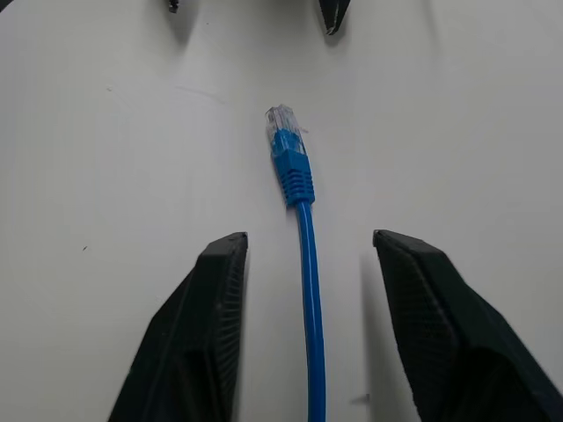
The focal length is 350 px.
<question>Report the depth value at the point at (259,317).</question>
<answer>around 11.0 centimetres</answer>
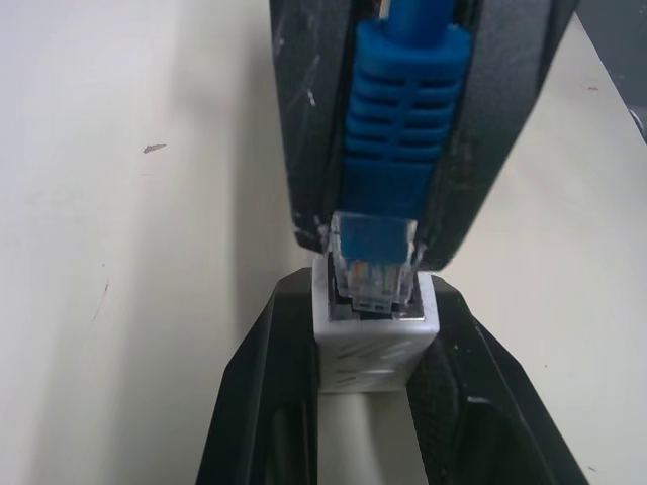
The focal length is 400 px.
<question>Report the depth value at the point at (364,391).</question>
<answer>around 8.7 centimetres</answer>
